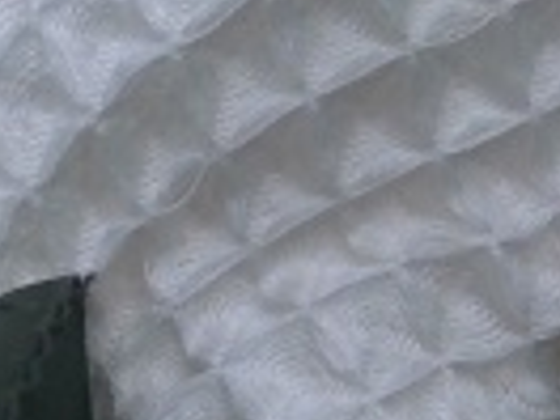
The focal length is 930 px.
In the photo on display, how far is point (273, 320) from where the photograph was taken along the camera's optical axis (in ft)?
0.320

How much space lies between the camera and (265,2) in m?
0.091

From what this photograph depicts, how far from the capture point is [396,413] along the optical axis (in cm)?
9.2

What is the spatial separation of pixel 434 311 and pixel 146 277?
0.031 meters

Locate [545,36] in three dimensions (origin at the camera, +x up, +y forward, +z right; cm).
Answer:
(1.7, 9.5, 2.6)

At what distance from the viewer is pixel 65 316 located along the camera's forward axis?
88 millimetres

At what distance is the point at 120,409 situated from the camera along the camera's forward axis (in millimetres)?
96

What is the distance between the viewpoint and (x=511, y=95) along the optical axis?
3.80 inches

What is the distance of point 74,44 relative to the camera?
96 mm

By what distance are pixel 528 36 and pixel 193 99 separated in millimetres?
34

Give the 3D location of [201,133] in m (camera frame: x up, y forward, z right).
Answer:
(0.008, 0.095, -0.008)

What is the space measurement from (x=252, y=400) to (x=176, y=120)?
2.9 cm

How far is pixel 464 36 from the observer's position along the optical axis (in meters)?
0.094

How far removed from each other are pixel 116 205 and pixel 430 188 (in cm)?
3.3

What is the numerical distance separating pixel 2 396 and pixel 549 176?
6.0cm

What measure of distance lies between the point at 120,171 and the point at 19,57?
0.055 feet

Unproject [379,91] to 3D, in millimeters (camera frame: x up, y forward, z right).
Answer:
(12, 95, 10)

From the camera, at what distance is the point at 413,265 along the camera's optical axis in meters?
0.099
